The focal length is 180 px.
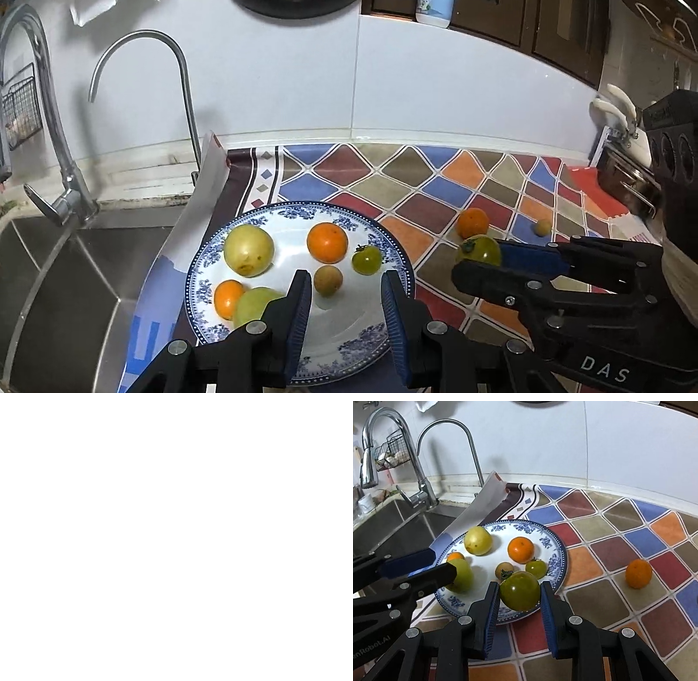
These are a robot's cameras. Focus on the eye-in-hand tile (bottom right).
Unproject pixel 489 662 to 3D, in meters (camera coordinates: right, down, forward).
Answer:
(-0.039, 0.139, 0.166)

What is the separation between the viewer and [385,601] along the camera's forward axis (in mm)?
79

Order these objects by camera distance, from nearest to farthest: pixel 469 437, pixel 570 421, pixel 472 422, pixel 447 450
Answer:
1. pixel 570 421
2. pixel 469 437
3. pixel 472 422
4. pixel 447 450

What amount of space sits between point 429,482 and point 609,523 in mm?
547

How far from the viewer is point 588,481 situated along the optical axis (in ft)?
1.200

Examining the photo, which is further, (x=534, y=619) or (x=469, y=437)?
(x=469, y=437)

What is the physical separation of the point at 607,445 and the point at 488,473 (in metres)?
0.330

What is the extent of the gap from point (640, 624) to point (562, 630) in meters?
0.173

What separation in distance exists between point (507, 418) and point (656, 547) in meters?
0.418

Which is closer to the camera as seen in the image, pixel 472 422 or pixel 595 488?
pixel 595 488

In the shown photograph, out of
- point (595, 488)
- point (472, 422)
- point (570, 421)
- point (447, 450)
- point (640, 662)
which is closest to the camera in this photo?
point (640, 662)

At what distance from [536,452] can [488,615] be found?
384 mm

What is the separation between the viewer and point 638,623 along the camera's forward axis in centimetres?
17.3

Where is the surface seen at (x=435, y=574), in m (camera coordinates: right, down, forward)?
(-0.068, 0.026, 0.121)

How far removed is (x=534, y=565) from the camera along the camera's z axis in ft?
0.795

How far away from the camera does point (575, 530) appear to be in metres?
0.327

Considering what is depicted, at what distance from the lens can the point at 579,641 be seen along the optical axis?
0.064 m

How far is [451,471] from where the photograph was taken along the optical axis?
1.783 ft

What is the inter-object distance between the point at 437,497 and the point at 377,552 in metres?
0.294

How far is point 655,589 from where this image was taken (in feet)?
0.664

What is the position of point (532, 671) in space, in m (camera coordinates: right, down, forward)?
(0.008, 0.141, 0.156)

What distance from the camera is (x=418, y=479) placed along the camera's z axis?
1.593ft

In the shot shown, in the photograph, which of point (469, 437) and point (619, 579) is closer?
point (619, 579)
